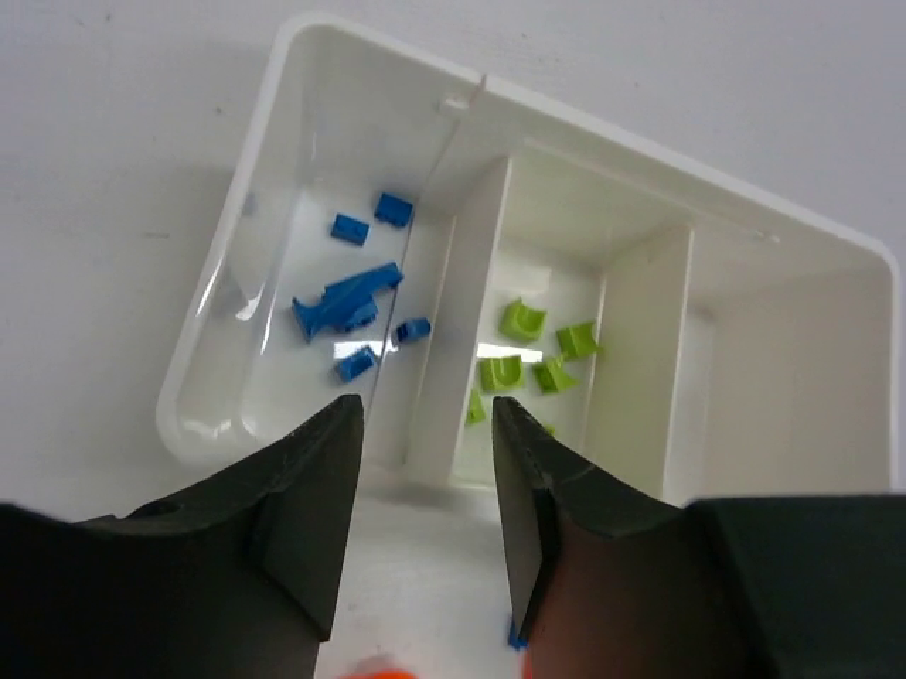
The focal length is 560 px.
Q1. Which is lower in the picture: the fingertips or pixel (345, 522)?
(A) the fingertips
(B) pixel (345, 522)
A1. B

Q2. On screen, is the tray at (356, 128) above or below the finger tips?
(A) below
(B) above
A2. B

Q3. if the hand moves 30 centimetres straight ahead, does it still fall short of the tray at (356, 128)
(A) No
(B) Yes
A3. A

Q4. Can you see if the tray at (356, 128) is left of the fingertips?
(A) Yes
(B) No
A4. A

